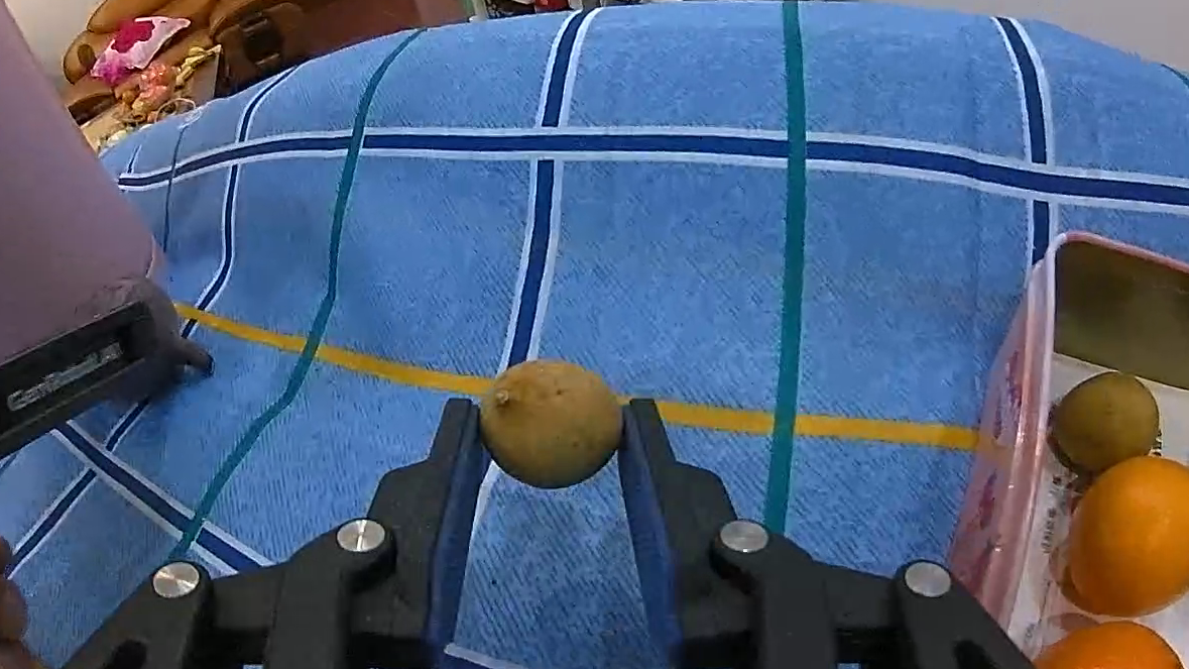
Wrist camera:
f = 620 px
In the displayed image, does the blue checked towel near [690, 250] lie down or up relative to the small yellow-green citrus fruit near [554, 424]?
=> Up
Is the small yellow-green citrus fruit near [554, 424] narrow enough relative to a 4 cm gripper opening?
=> Yes
With respect to the camera, is the small yellow-green citrus fruit near [554, 424] moved farther or closer when it's brought to the blue checked towel near [690, 250]?
=> Farther
